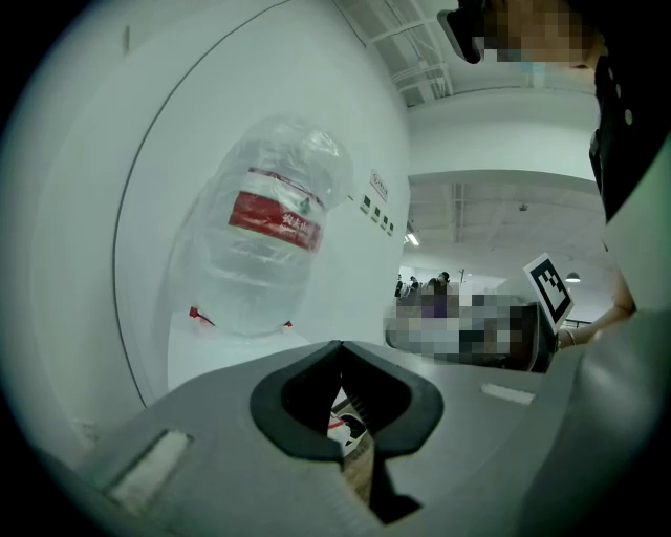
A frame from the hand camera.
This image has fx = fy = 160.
Is point <203, 171> more in the foreground than the bottle @ <276, 226>?
No.
Now determine: point <268, 143> or point <395, 266>, which is farther from the camera?
Point <395, 266>.
What's the as-the-crow-flies distance from the bottle @ <276, 226> to point <379, 271>?
About 95.3 cm.
What's the length of the vector from point <395, 266> to point <377, 279>?
About 35.8 cm.
Quick one: depth of point <379, 271>?
About 109.1 cm.
